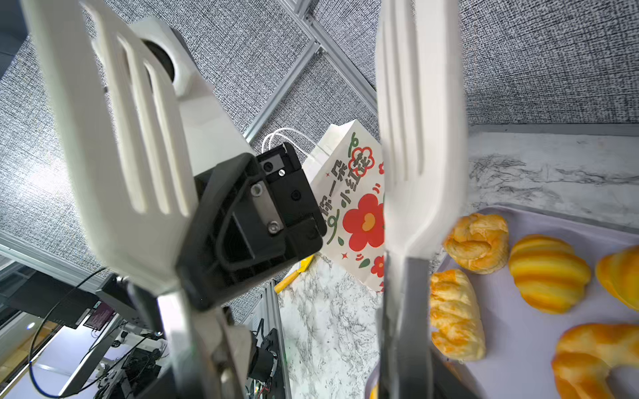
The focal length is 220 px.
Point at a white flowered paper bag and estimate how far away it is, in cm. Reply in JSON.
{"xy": [347, 183], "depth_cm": 39.8}
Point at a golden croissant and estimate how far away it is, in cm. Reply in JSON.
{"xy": [458, 339], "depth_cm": 28.8}
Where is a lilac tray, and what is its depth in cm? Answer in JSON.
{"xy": [513, 373], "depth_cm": 26.5}
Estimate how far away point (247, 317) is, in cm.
91.9
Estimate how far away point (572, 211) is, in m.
0.306
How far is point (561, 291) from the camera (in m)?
0.250
